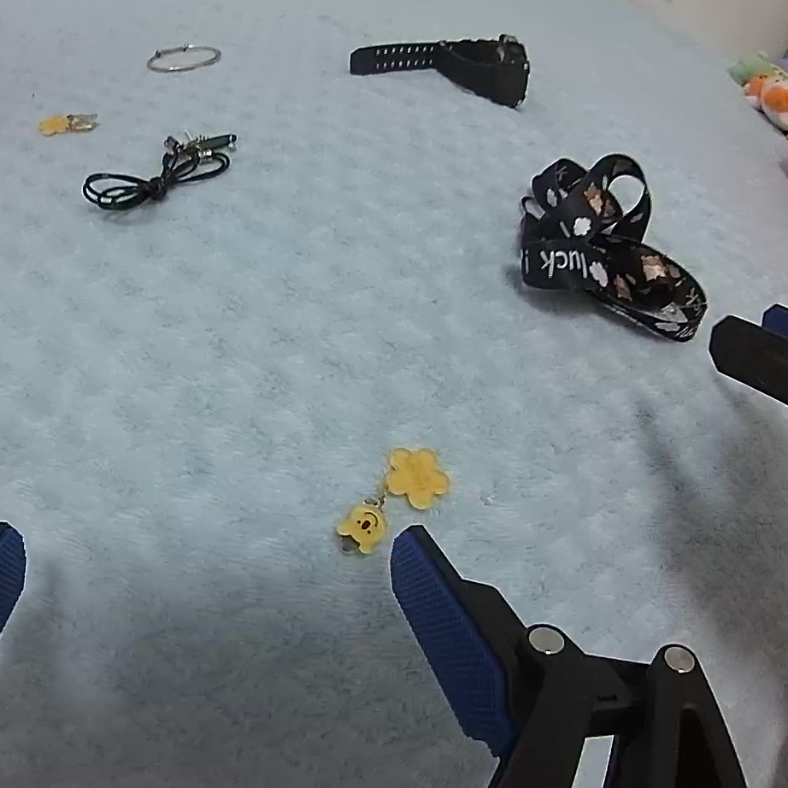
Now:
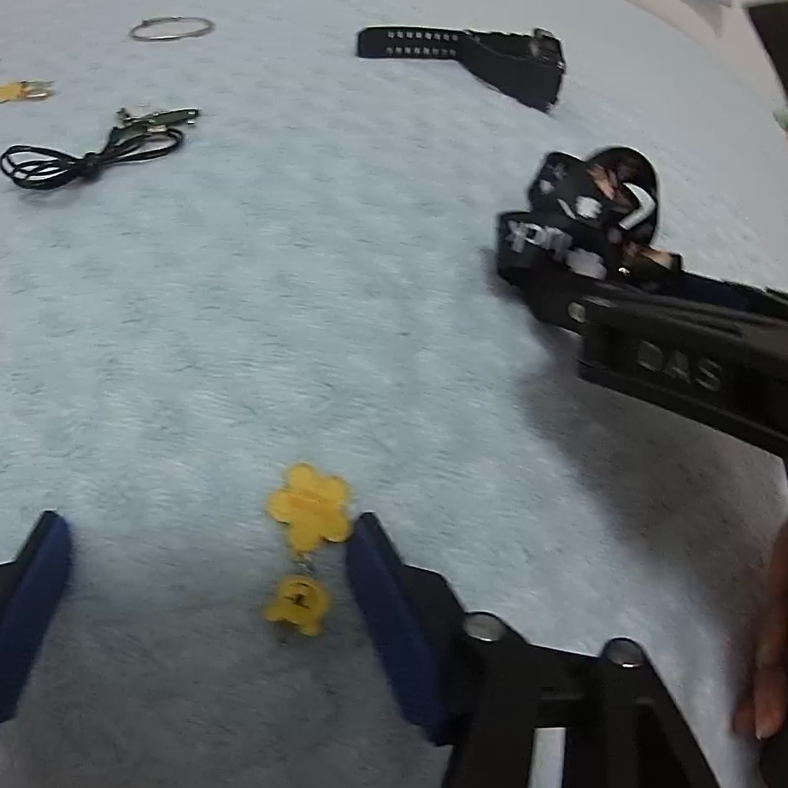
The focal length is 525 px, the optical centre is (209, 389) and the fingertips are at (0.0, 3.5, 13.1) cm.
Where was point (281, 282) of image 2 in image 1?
[335, 272]
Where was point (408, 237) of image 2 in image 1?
[423, 228]
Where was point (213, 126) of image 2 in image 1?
[248, 148]
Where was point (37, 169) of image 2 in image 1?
[120, 193]
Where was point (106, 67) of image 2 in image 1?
[138, 99]
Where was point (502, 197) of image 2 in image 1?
[490, 189]
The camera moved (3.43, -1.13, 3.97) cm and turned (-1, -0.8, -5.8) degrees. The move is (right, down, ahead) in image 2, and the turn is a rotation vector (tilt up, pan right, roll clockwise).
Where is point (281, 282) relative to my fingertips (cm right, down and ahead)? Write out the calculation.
Match in image 1: (335, 272)
Lens distortion: too large to triangulate
Estimated depth ≈ 15.2 cm
Right of the camera = (x − centre x) × depth ÷ focal length = (281 − 209) × 15.2 ÷ 525 = 2.1 cm
Down from the camera = (y − centre y) × depth ÷ focal length = (282 − 389) × 15.2 ÷ 525 = -3.1 cm
From the fingertips = (right, down, depth) − fingertips = (2.1, -3.1, 15.2) − (0.0, 3.5, 13.1) = (2.1, -6.6, 2.1) cm
Between the fingers? no
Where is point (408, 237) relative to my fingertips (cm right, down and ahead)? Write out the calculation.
Match in image 1: (423, 228)
Lens distortion: too large to triangulate
Estimated depth ≈ 16.5 cm
Right of the camera ≈ 6.8 cm
Down from the camera ≈ -5.2 cm
From the fingertips = (right, down, depth) − fingertips = (6.8, -5.2, 16.5) − (0.0, 3.5, 13.1) = (6.8, -8.7, 3.4) cm
Between the fingers? no
